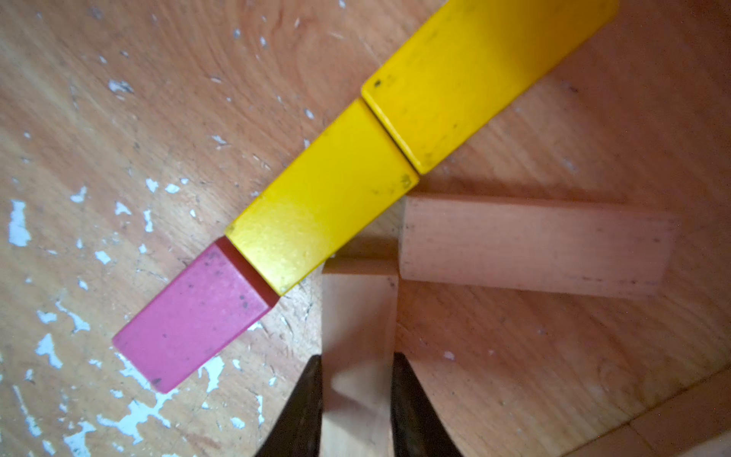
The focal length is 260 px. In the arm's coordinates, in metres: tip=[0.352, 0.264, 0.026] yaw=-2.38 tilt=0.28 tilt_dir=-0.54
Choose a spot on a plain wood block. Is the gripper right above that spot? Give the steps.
Plain wood block: pixel (358, 313)
Going straight down, the gripper lands at: (360, 369)
Offset right in the picture ~ 0.000 m
Offset up in the picture ~ 0.025 m
Picture right, in the arm's axes = (cos(yaw), sin(yaw)) = (cos(-2.38), sin(-2.38)) = (-0.724, -0.690)
Picture up, in the arm's axes = (-sin(yaw), cos(yaw)) = (0.690, -0.724)
Move = offset right * picture right + offset up * picture up = 0.000 * (-0.724, -0.690) + 0.025 * (0.690, -0.724) = (0.017, -0.018) m
Goal = tip + move = (0.352, 0.264) + (0.017, -0.018) = (0.369, 0.246) m
Distance to move = sqrt(0.017**2 + (-0.018)**2) = 0.025 m
Lined up (within 0.02 m)? 0.025 >= 0.02, so no
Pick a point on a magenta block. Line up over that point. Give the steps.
Magenta block: pixel (189, 320)
Going straight down, the gripper lands at: (360, 369)
Offset right in the picture ~ -0.059 m
Offset up in the picture ~ 0.019 m
Picture right, in the arm's axes = (cos(yaw), sin(yaw)) = (cos(-2.38), sin(-2.38)) = (-0.724, -0.690)
Picture up, in the arm's axes = (-sin(yaw), cos(yaw)) = (0.690, -0.724)
Move = offset right * picture right + offset up * picture up = -0.059 * (-0.724, -0.690) + 0.019 * (0.690, -0.724) = (0.056, 0.027) m
Goal = tip + move = (0.352, 0.264) + (0.056, 0.027) = (0.408, 0.291) m
Distance to move = sqrt(0.056**2 + 0.027**2) = 0.062 m
Lined up before moving (within 0.02 m)? 0.062 >= 0.02, so no
